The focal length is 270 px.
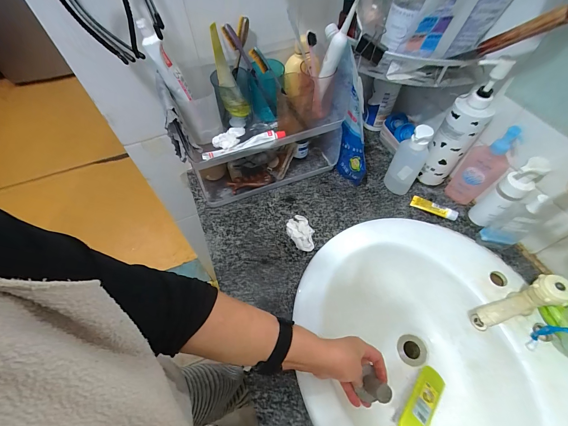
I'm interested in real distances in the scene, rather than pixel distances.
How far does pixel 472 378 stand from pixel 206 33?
0.759 meters

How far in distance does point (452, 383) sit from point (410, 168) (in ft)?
1.389

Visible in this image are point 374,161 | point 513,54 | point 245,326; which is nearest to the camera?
point 245,326

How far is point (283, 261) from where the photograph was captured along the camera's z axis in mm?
541

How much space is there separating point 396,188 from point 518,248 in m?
0.267

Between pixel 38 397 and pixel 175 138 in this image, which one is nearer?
pixel 38 397

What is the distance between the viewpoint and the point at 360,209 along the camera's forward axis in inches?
23.93

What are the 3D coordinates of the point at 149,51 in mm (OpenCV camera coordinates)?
(-203, -244, 406)

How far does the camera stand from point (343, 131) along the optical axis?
1.962 ft

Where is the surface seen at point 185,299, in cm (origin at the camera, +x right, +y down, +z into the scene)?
(-11.6, 10.2, 31.9)

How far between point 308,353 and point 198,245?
59.8cm

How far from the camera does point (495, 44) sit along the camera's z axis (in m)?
0.401

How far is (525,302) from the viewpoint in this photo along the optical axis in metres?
0.423

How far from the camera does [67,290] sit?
0.529ft

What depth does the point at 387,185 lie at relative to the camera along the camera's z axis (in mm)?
633

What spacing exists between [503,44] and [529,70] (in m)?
0.091

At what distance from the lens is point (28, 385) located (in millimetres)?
142

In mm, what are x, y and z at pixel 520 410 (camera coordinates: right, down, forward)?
(378, 315, 430)

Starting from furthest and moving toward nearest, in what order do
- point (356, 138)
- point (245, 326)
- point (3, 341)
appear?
1. point (356, 138)
2. point (245, 326)
3. point (3, 341)

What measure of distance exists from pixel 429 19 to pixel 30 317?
0.596m

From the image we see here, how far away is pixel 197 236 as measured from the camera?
0.845 m

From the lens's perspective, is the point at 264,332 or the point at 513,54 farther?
the point at 513,54
